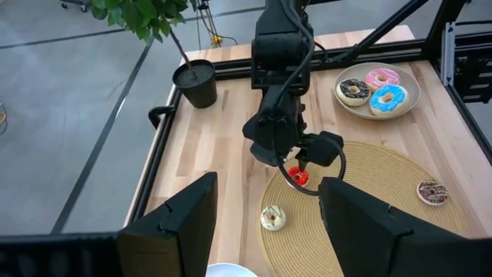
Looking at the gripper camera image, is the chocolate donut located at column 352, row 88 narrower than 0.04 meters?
no
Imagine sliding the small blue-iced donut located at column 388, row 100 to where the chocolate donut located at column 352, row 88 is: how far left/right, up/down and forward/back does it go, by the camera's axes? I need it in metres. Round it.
left by 0.06 meters, then up by 0.04 meters, then forward by 0.05 meters
